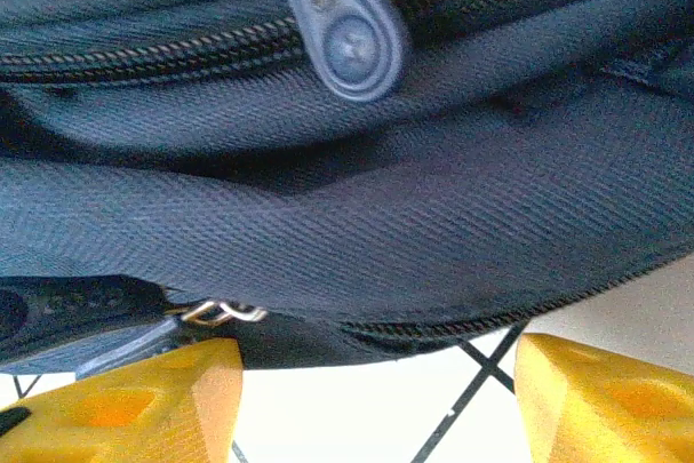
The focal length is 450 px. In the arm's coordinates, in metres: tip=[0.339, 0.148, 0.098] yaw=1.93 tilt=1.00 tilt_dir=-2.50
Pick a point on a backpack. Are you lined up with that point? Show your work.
Backpack: at (387, 210)
Spot straight below the gripper: (472, 387)
Offset right in the image: about 0.017 m (measured parallel to the ground, though from here the point appears left of the landing spot)
Offset up in the image: about 0.016 m
Image right, in the arm's axes = (cos(yaw), sin(yaw)) = (cos(1.93), sin(1.93)) = (-0.352, 0.936)
Image up, in the arm's axes = (-sin(yaw), cos(yaw)) = (-0.936, -0.352)
Move = offset right * image right + offset up * image up = 0.017 * (-0.352, 0.936) + 0.016 * (-0.936, -0.352) = (-0.021, 0.010) m
Goal = tip + move = (0.339, 0.148) + (-0.021, 0.010) = (0.318, 0.158) m
Length of the move = sqrt((-0.021)^2 + 0.010^2) = 0.023 m
Lined up (within 0.02 m)? 0.023 >= 0.02, so no
